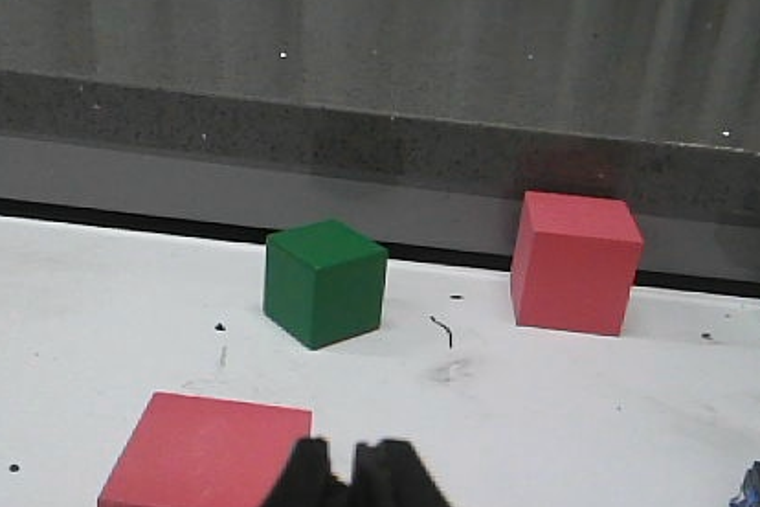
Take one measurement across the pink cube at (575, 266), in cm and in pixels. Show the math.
Actual span ≈ 8.0 cm
Edges: (568, 328), (584, 197)
Span in pixels = √((584 - 568)² + (328 - 197)²) = 132 px
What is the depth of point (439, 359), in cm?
48.3
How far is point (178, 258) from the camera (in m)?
0.560
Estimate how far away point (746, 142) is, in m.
0.551
